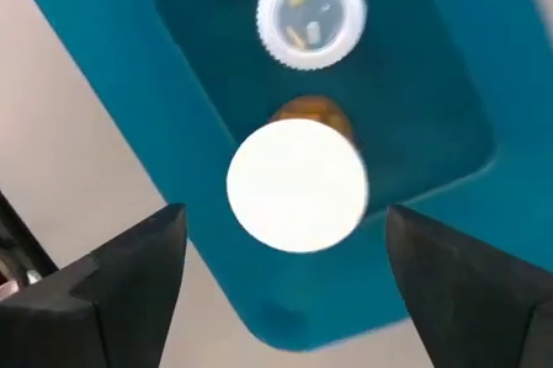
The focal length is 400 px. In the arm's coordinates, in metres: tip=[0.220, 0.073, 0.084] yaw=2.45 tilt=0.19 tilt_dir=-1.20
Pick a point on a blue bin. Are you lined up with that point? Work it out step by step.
Blue bin: pixel (448, 86)
Spot straight below the gripper: (289, 210)
Gap right in the image ≈ 0.062 m
Gap up in the image ≈ 0.029 m
Image right, in the arm's axes = (cos(yaw), sin(yaw)) = (cos(2.45), sin(2.45)) = (-0.770, 0.638)
Image up, in the arm's axes = (-sin(yaw), cos(yaw)) = (-0.638, -0.770)
Move = gap right × image right + gap up × image up = 0.062 × (-0.770, 0.638) + 0.029 × (-0.638, -0.770) = (-0.066, 0.017) m
Target = tip + move = (0.220, 0.073) + (-0.066, 0.017) = (0.154, 0.090) m
Length of the move = √((-0.066)² + 0.017²) = 0.068 m
Lined up (within 0.02 m)? 0.068 ≥ 0.02, so no
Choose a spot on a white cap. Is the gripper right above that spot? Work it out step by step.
White cap: pixel (298, 177)
Spot straight below the gripper: (289, 210)
Gap right in the image ≈ 0.002 m
Gap up in the image ≈ 0.010 m
Image right, in the arm's axes = (cos(yaw), sin(yaw)) = (cos(2.45), sin(2.45)) = (-0.770, 0.638)
Image up, in the arm's axes = (-sin(yaw), cos(yaw)) = (-0.638, -0.770)
Move = gap right × image right + gap up × image up = 0.002 × (-0.770, 0.638) + 0.010 × (-0.638, -0.770) = (-0.008, -0.006) m
Target = tip + move = (0.220, 0.073) + (-0.008, -0.006) = (0.212, 0.067) m
Length of the move = √((-0.008)² + (-0.006)²) = 0.010 m
Lined up (within 0.02 m)? 0.010 < 0.02, so yes
